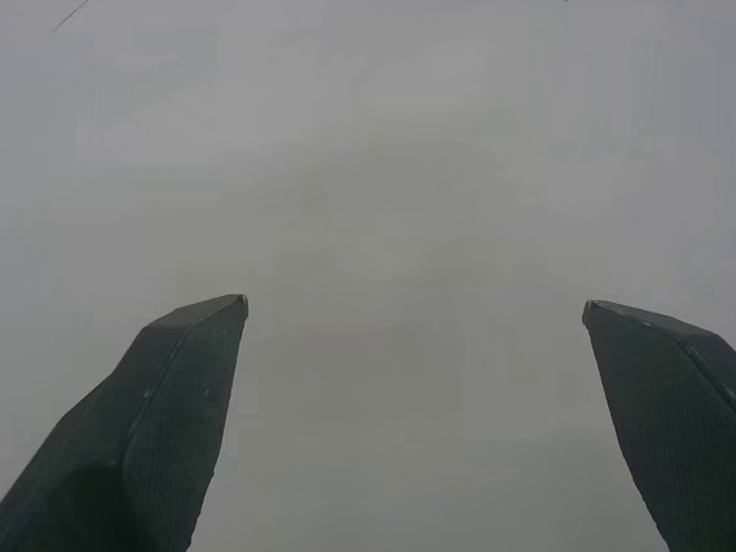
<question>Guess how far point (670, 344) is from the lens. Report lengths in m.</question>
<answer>0.073m</answer>
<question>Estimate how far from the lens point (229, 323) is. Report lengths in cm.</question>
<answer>9.2cm</answer>
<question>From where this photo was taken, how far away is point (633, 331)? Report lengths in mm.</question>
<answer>83mm</answer>
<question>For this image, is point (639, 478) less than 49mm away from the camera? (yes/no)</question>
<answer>no</answer>
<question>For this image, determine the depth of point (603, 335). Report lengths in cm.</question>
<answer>9.2cm</answer>
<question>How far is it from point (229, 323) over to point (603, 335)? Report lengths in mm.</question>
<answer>68mm</answer>
